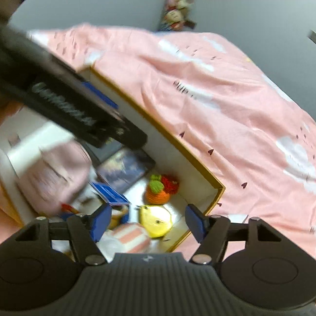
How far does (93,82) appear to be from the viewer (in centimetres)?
30.2

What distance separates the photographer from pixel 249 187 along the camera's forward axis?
342 mm

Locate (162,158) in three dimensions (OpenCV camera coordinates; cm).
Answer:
(0.8, 0.1, 29.6)

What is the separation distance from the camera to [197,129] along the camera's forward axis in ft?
1.30

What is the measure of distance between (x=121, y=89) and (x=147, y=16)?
1811mm

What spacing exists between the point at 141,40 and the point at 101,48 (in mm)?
137

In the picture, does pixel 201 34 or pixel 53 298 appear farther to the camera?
pixel 201 34

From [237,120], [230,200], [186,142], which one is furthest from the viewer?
[237,120]

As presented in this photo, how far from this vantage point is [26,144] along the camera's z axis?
27.4 centimetres

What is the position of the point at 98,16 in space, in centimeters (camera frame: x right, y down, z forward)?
(-47.8, -120.5, 113.2)

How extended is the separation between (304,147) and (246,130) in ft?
0.90

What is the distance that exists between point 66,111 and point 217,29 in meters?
1.97

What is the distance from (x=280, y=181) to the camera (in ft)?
1.25

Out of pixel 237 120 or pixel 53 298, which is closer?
pixel 53 298

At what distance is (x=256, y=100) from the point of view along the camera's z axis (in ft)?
1.45

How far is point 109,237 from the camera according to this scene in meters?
0.21

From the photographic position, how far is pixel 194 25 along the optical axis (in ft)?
5.14
